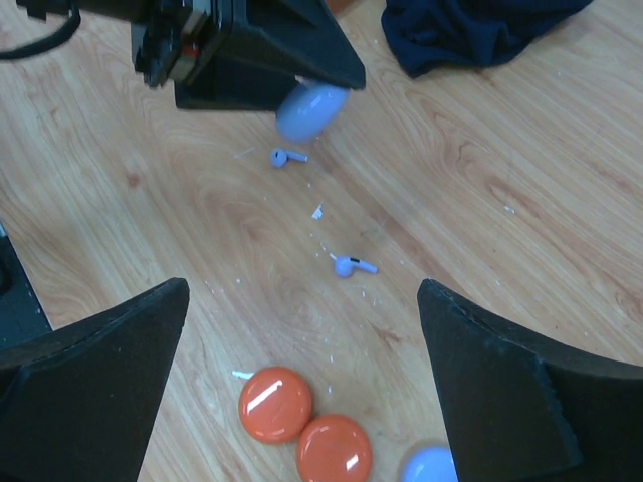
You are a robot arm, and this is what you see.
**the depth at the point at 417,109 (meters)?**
0.369 m.

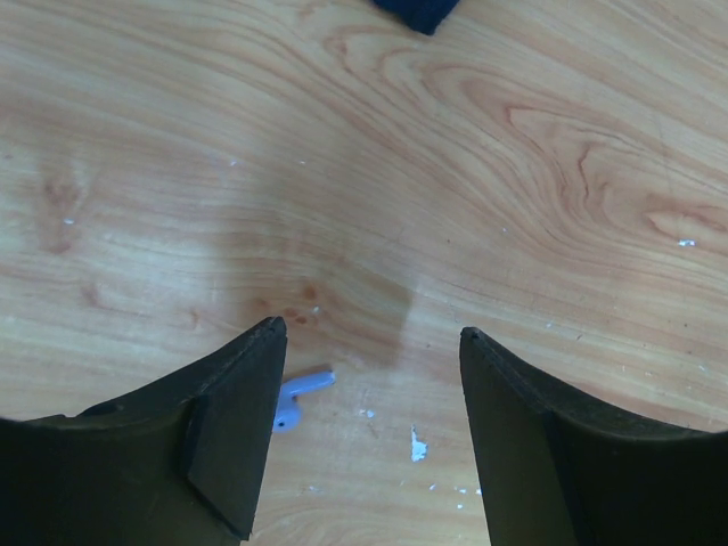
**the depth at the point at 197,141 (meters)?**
0.160 m.

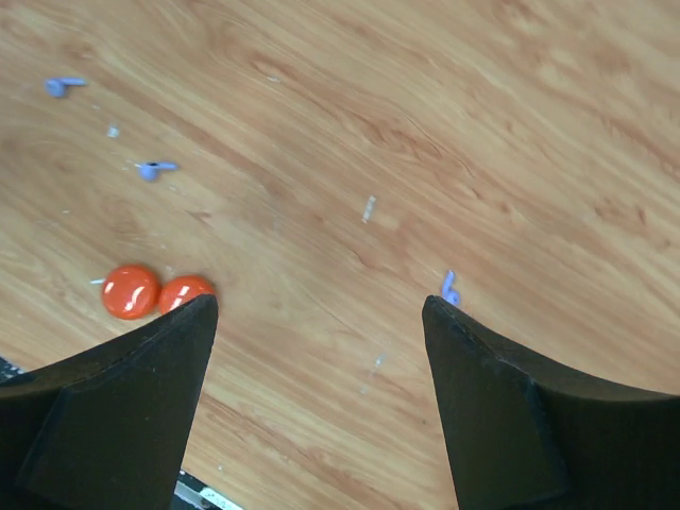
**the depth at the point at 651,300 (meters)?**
0.409 m.

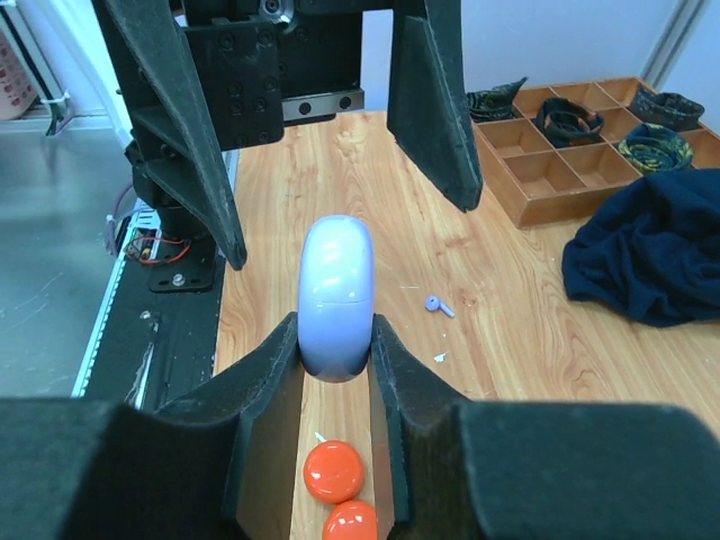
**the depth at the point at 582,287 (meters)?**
0.481 m.

